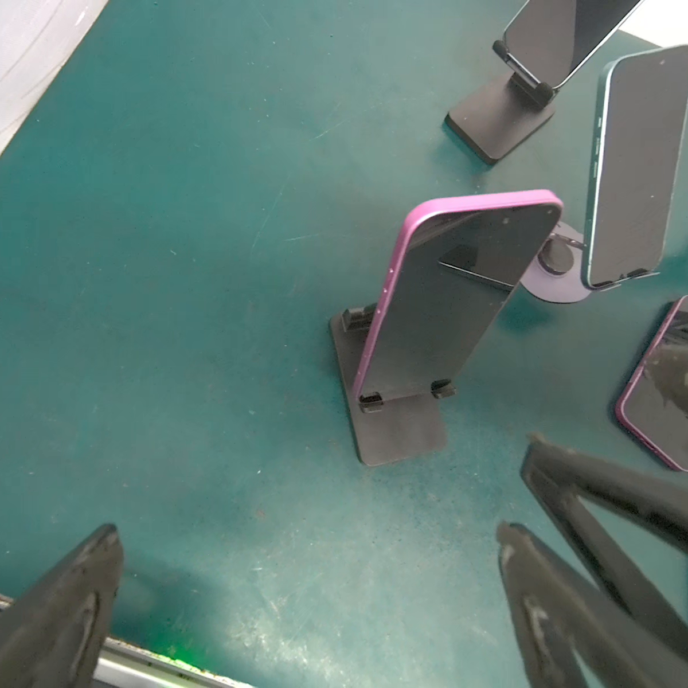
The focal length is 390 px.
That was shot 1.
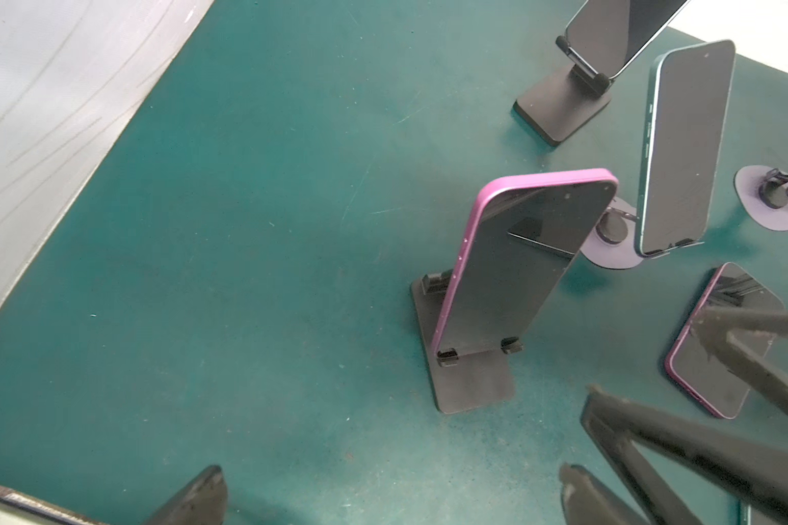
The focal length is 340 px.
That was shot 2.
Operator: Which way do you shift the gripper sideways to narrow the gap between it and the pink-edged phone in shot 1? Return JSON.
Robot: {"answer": "right"}
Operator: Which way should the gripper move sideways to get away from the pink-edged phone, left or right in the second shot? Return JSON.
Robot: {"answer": "left"}
